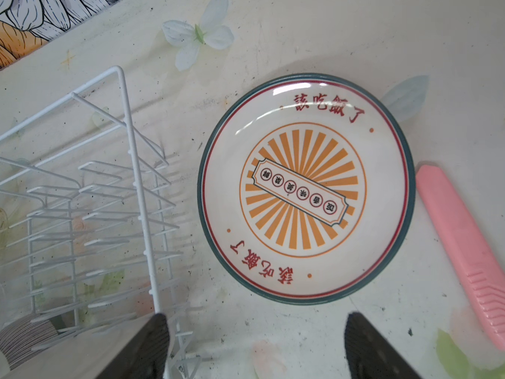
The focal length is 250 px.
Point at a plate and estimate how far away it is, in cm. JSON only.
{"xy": [307, 188], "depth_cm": 24.5}
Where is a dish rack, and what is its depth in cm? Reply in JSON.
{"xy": [87, 264], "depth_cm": 34.8}
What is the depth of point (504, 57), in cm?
22.1
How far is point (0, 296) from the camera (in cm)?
40.0
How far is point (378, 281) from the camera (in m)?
0.231
